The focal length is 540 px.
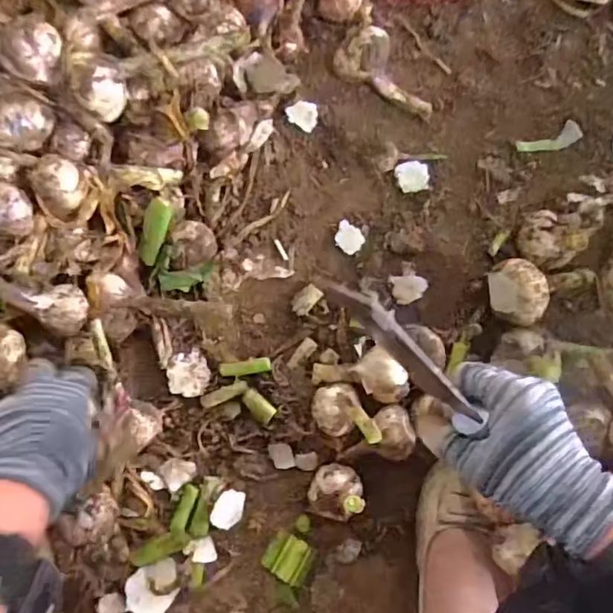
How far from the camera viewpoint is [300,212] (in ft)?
1.72

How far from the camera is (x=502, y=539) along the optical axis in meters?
0.45

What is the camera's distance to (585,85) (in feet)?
1.82

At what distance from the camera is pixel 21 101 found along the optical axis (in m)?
0.41

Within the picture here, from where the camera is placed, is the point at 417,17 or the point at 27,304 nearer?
the point at 27,304

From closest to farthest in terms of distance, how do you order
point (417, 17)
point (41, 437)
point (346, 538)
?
point (41, 437) → point (346, 538) → point (417, 17)

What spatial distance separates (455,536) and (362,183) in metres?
0.33

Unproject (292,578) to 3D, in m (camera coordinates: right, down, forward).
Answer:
(-0.012, 0.245, 0.486)

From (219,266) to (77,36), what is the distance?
0.22m

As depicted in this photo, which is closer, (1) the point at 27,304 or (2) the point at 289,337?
(1) the point at 27,304

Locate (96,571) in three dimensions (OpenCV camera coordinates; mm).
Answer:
(-184, 232, 473)

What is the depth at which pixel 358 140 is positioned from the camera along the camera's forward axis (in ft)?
1.75

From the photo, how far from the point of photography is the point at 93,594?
0.47 meters

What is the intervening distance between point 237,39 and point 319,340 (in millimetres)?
267

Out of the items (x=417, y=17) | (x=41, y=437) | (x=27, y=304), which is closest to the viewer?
(x=41, y=437)

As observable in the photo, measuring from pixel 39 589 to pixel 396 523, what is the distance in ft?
1.00

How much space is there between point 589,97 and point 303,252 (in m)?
0.34

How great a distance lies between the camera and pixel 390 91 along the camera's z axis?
1.733 ft

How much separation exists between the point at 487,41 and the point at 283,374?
15.89 inches

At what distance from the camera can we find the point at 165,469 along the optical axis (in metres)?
0.49

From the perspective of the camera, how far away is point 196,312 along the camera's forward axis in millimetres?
477

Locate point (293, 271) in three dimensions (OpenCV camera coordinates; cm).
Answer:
(-1.3, -3.3, 52.0)
